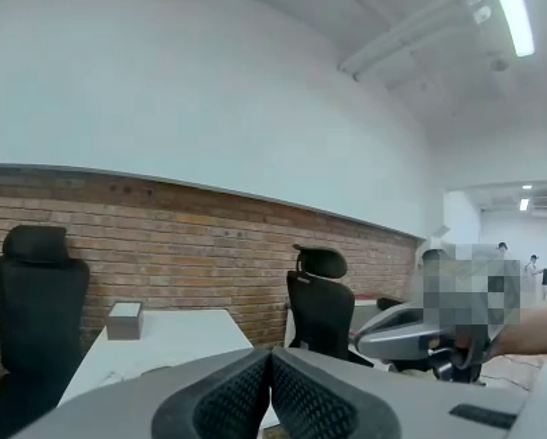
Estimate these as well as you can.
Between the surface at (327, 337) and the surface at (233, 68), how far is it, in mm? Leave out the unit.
1643
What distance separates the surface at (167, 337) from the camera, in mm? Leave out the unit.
676
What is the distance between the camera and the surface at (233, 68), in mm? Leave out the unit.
1138
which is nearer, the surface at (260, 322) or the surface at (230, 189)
surface at (230, 189)
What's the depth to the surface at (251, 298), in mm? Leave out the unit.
1236
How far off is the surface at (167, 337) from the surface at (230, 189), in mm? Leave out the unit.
782
